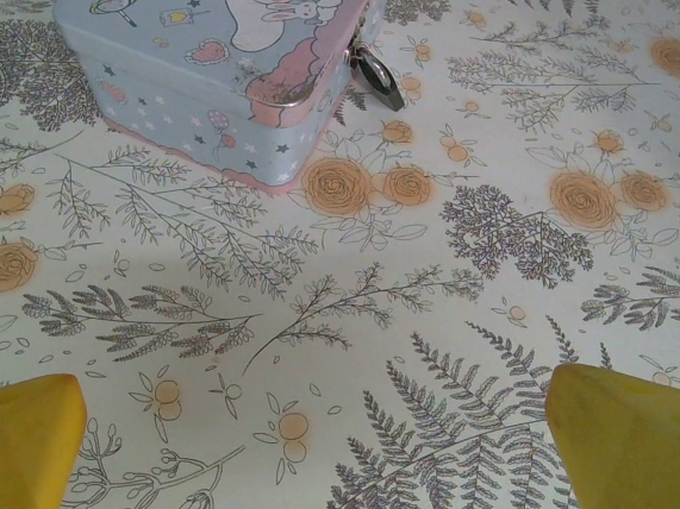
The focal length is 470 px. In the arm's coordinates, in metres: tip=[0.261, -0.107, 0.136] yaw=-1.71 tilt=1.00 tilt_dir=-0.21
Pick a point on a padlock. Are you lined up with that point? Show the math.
Padlock: at (373, 68)
Going straight down, the gripper lands at: (285, 452)
Gap right in the picture ≈ 0.044 m
Gap up in the picture ≈ 0.191 m
Picture right, in the arm's axes = (cos(yaw), sin(yaw)) = (cos(-1.71), sin(-1.71)) = (-0.139, -0.990)
Picture up, in the arm's axes = (-sin(yaw), cos(yaw)) = (0.990, -0.139)
Move = gap right × picture right + gap up × picture up = 0.044 × (-0.139, -0.990) + 0.191 × (0.990, -0.139) = (0.183, -0.070) m
Target = tip + move = (0.261, -0.107) + (0.183, -0.070) = (0.444, -0.177) m
Length of the move = √(0.183² + (-0.070)²) = 0.196 m
Lined up (within 0.02 m)? 0.196 ≥ 0.02, so no
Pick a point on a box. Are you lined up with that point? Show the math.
Box: at (206, 58)
Going straight down, the gripper lands at: (285, 452)
Gap right in the picture ≈ -0.041 m
Gap up in the picture ≈ 0.150 m
Picture right, in the arm's axes = (cos(yaw), sin(yaw)) = (cos(-1.71), sin(-1.71)) = (-0.139, -0.990)
Picture up, in the arm's axes = (-sin(yaw), cos(yaw)) = (0.990, -0.139)
Move = gap right × picture right + gap up × picture up = -0.041 × (-0.139, -0.990) + 0.150 × (0.990, -0.139) = (0.154, 0.020) m
Target = tip + move = (0.261, -0.107) + (0.154, 0.020) = (0.415, -0.087) m
Length of the move = √(0.154² + 0.020²) = 0.155 m
Lined up (within 0.02 m)? 0.155 ≥ 0.02, so no
